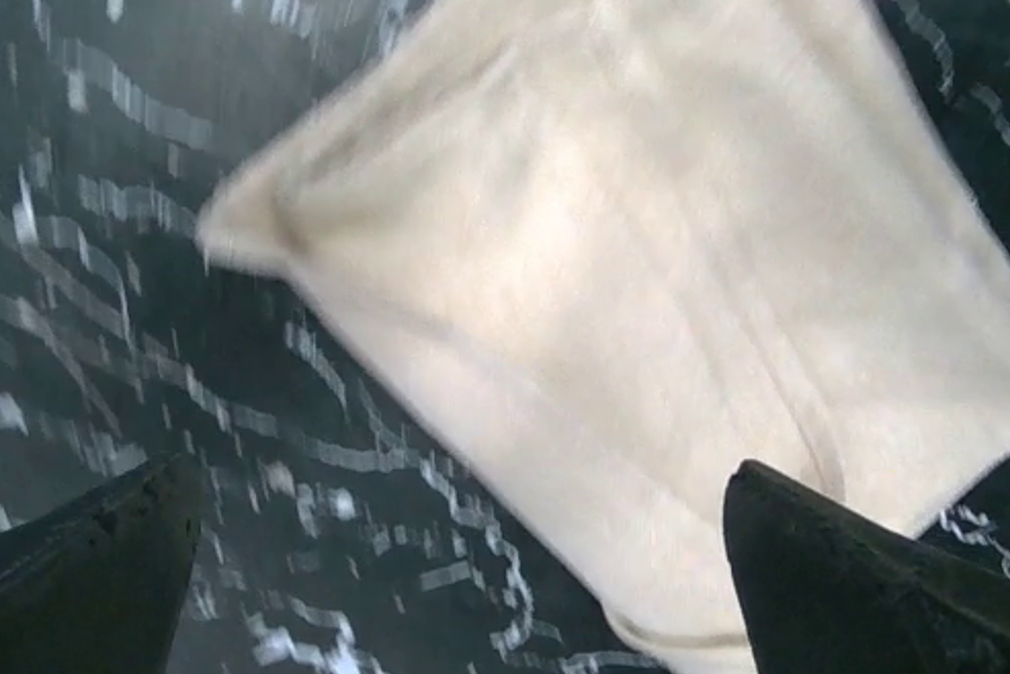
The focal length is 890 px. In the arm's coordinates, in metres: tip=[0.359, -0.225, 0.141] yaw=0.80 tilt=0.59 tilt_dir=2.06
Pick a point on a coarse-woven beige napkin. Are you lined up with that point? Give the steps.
Coarse-woven beige napkin: at (617, 220)
Where the gripper would land: (380, 296)
Offset right in the image ≈ 0.072 m
Offset up in the image ≈ 0.021 m
Image right, in the arm's axes = (cos(yaw), sin(yaw)) = (cos(0.80), sin(0.80)) = (0.697, 0.717)
Image up, in the arm's axes = (-sin(yaw), cos(yaw)) = (-0.717, 0.697)
Move = offset right × image right + offset up × image up = 0.072 × (0.697, 0.717) + 0.021 × (-0.717, 0.697) = (0.035, 0.066) m
Goal = tip + move = (0.359, -0.225) + (0.035, 0.066) = (0.394, -0.159) m
Length of the move = √(0.035² + 0.066²) = 0.075 m
Lined up (within 0.02 m)? 0.075 ≥ 0.02, so no
